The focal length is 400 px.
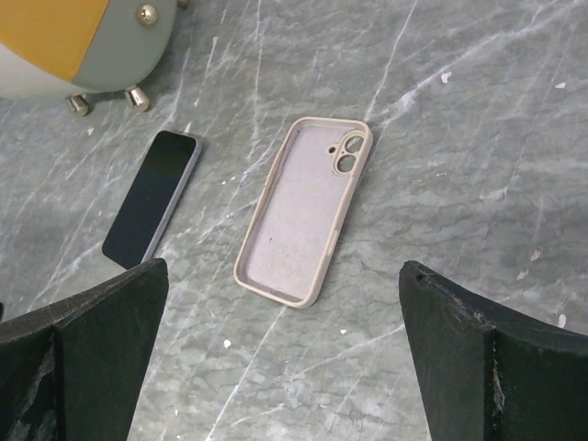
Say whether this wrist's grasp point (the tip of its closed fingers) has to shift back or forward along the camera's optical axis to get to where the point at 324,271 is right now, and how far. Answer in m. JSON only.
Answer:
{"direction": "forward", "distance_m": 0.141}

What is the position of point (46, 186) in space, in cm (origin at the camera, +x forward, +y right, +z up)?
(52.6, -32.7, 4.5)

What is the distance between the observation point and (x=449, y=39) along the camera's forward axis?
1.017ft

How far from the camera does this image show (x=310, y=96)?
0.359m

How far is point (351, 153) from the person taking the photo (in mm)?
315

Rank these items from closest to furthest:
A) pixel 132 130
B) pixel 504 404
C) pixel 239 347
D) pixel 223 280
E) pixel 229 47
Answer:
pixel 504 404
pixel 239 347
pixel 223 280
pixel 229 47
pixel 132 130

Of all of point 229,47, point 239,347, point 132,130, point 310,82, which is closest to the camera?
point 239,347

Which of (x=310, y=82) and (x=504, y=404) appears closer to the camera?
(x=504, y=404)

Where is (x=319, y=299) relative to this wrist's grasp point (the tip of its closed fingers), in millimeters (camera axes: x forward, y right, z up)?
(141, 22, -39)

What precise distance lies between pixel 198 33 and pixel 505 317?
1.597 feet

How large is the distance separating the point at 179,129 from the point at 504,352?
414 mm

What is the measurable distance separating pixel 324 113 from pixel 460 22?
0.128m

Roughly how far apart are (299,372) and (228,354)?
6.4cm

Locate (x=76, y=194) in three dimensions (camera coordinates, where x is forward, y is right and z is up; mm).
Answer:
(486, -265, 32)

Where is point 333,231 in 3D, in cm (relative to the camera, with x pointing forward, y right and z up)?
(28.9, 2.8, -0.8)

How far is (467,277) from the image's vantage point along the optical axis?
0.815 feet

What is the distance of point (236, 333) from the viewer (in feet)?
1.031

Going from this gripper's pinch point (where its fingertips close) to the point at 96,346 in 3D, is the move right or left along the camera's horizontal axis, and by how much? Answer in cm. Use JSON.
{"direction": "left", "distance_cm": 4.4}

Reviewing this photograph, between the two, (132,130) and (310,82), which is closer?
(310,82)

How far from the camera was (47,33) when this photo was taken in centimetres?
35.7

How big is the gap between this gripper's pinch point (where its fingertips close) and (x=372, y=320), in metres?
0.140

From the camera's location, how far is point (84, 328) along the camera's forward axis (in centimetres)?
9.2

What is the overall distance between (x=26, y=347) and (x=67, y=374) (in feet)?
0.052

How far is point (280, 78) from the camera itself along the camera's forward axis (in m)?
0.385

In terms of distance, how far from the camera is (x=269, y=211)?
0.333 m

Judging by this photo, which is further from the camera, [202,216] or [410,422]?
[202,216]

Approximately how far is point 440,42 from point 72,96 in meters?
0.452
